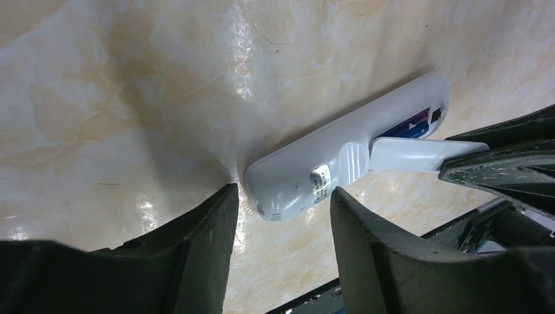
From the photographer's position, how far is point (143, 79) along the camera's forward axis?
10.4 cm

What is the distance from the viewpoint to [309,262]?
0.241 meters

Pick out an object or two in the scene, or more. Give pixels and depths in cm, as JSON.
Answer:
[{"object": "white remote control", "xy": [307, 171], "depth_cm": 14.5}]

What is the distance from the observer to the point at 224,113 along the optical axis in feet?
0.419

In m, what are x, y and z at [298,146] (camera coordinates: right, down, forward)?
(0.008, -0.006, 0.147)

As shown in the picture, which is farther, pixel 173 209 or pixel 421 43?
pixel 421 43

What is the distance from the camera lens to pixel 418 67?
178mm

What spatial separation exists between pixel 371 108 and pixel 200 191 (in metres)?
0.106

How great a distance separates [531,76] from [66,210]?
0.377 m

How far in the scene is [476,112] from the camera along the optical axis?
252mm

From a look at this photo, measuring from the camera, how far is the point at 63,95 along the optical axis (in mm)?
94

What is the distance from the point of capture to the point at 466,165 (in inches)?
5.92

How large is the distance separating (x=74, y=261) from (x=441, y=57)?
8.47 inches

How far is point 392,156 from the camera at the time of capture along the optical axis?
16.0 centimetres

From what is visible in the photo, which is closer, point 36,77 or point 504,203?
point 36,77

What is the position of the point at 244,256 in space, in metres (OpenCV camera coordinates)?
(-0.025, 0.067, 0.190)

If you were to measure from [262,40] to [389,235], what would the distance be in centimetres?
9.0

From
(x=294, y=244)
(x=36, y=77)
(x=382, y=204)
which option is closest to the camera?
(x=36, y=77)
